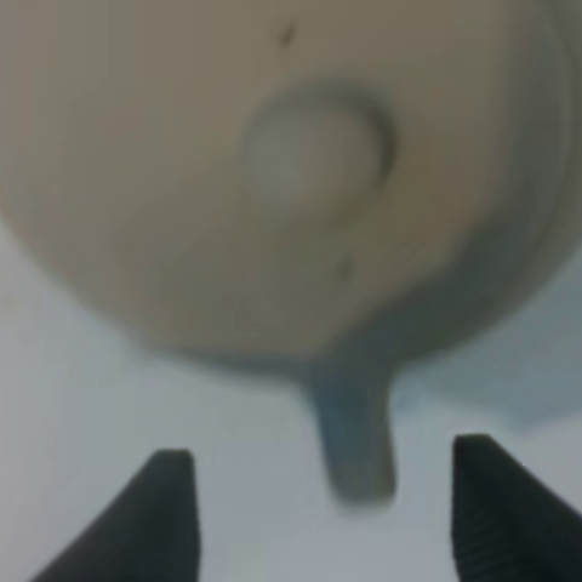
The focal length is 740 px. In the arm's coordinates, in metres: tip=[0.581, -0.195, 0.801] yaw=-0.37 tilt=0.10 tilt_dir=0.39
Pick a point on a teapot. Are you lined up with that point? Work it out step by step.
Teapot: pixel (267, 170)
Where the gripper would land: (280, 357)
Gap right in the image ≈ -0.003 m
Gap up in the image ≈ 0.042 m
Image right, in the arm's axes = (cos(yaw), sin(yaw)) = (cos(-0.37), sin(-0.37)) = (0.932, -0.362)
Image up, in the arm's axes = (-sin(yaw), cos(yaw)) = (0.362, 0.932)
Move = gap right * image right + gap up * image up = -0.003 * (0.932, -0.362) + 0.042 * (0.362, 0.932) = (0.012, 0.040) m
Target = tip + move = (0.581, -0.195) + (0.012, 0.040) = (0.593, -0.155) m
Length of the move = sqrt(0.012^2 + 0.040^2) = 0.042 m
Lined up (within 0.02 m)? 0.042 >= 0.02, so no
